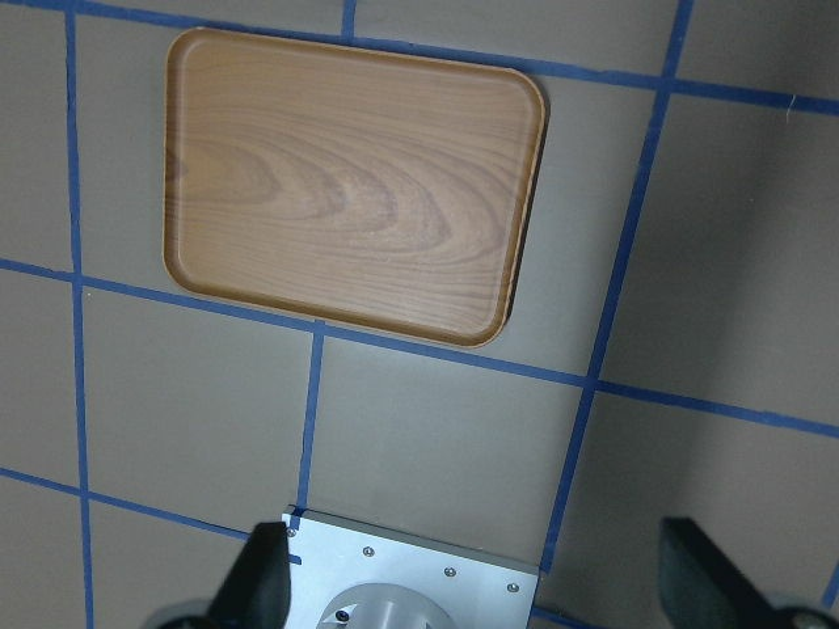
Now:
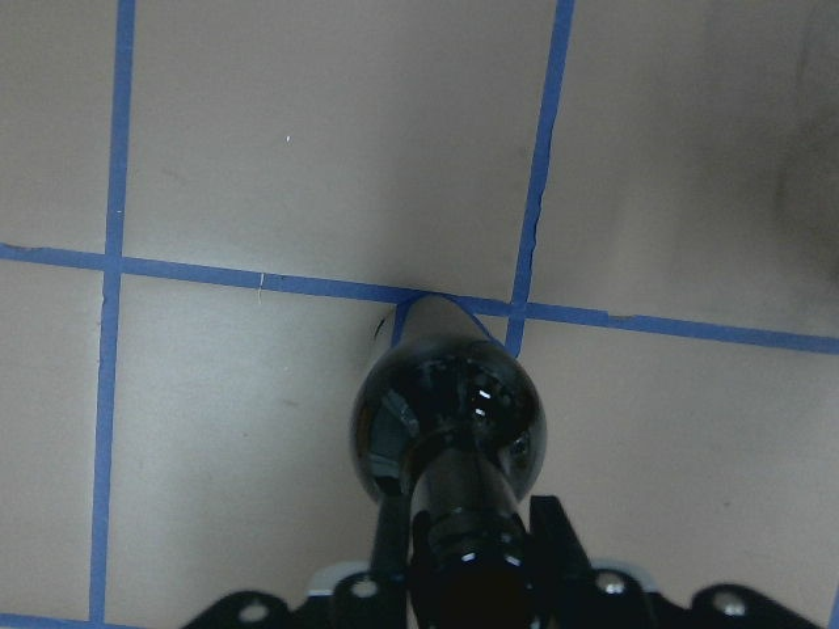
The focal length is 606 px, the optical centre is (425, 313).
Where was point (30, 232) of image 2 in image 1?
[604, 56]
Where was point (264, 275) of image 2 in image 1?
[795, 97]
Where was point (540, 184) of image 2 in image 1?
out of view
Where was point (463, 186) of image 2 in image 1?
out of view
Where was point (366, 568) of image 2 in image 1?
on the gripper
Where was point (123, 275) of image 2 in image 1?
[675, 94]
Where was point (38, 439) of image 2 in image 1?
[577, 229]
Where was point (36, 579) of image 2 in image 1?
[552, 340]
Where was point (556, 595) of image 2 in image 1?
on the gripper
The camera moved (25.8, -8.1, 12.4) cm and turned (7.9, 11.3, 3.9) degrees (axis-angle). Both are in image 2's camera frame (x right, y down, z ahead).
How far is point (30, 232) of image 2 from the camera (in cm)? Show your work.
Match in image 1: (604, 56)
Lens distortion: small
Without the rotation = (604, 56) rotated by (-7.9, -11.3, -3.9) degrees = (461, 150)
Disparity in x = 461 - 30 = 431 px
Pixels from centre = 461 - 425 = 36 px
Depth = (focal length * move right - pixels from centre * move ahead) / disparity = (606 * 25.8 - 36 * 12.4) / 431 = (15634.8 - 446.4) / 431 = 15188.4 / 431 = 35.2 cm
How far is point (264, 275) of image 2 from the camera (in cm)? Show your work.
Match in image 1: (795, 97)
Lens distortion: small
Without the rotation = (795, 97) rotated by (-7.9, -11.3, -3.9) degrees = (626, 184)
Disparity in x = 626 - 264 = 362 px
Pixels from centre = 626 - 425 = 201 px
Depth = (focal length * move right - pixels from centre * move ahead) / disparity = (606 * 25.8 - 201 * 12.4) / 362 = (15634.8 - 2492.4) / 362 = 13142.4 / 362 = 36.3 cm
